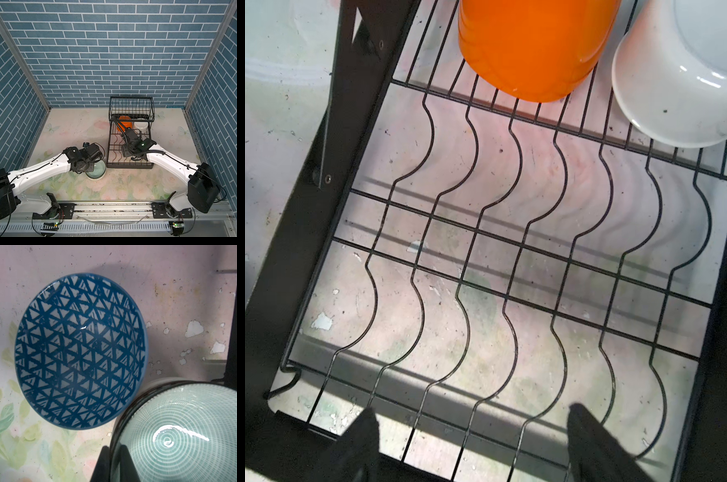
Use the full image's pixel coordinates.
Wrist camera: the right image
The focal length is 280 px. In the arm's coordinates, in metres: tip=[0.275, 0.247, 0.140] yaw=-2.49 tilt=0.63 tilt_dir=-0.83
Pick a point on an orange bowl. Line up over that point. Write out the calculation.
Orange bowl: at (530, 46)
Where the gripper would land: (478, 355)
Gap right in the image ≈ 0.035 m
Gap up in the image ≈ 0.192 m
Image right, in the arm's axes = (cos(yaw), sin(yaw)) = (cos(-2.49), sin(-2.49)) = (-0.795, -0.606)
Image up, in the arm's axes = (-sin(yaw), cos(yaw)) = (0.606, -0.795)
Move = gap right × image right + gap up × image up = 0.035 × (-0.795, -0.606) + 0.192 × (0.606, -0.795) = (0.089, -0.174) m
Goal = tip + move = (0.275, 0.247) + (0.089, -0.174) = (0.364, 0.073) m
Length of the move = √(0.089² + (-0.174)²) = 0.195 m
Already lined up (within 0.02 m)? 0.195 ≥ 0.02, so no
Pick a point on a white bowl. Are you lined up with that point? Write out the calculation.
White bowl: at (710, 73)
Where the gripper would land: (478, 355)
Gap right in the image ≈ 0.134 m
Gap up in the image ≈ 0.159 m
Image right, in the arm's axes = (cos(yaw), sin(yaw)) = (cos(-2.49), sin(-2.49)) = (-0.795, -0.606)
Image up, in the arm's axes = (-sin(yaw), cos(yaw)) = (0.606, -0.795)
Move = gap right × image right + gap up × image up = 0.134 × (-0.795, -0.606) + 0.159 × (0.606, -0.795) = (-0.010, -0.208) m
Goal = tip + move = (0.275, 0.247) + (-0.010, -0.208) = (0.265, 0.039) m
Length of the move = √((-0.010)² + (-0.208)²) = 0.208 m
Lined up (within 0.02 m)? 0.208 ≥ 0.02, so no
